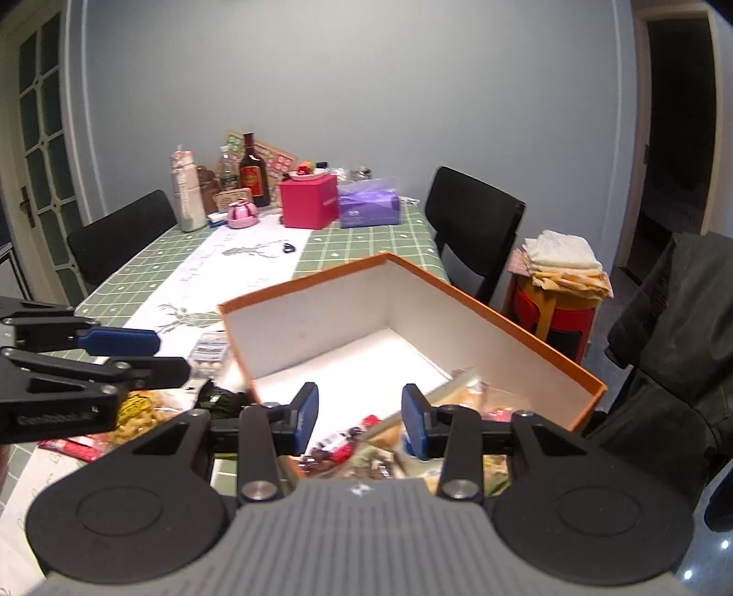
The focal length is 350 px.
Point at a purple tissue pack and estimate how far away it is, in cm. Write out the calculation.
Position in the image: (365, 201)
Opposite edges: (339, 205), (399, 200)
Size in pixels = √((399 − 339)² + (205 − 200)²) = 60 px
True size ≈ 14.4 cm
Distance = focal length × true size ÷ size in pixels = 350 × 14.4 ÷ 60 = 84.0 cm
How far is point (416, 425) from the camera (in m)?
0.100
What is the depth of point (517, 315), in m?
1.004
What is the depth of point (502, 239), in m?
0.593
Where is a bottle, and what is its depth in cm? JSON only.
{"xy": [227, 166], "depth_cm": 101.7}
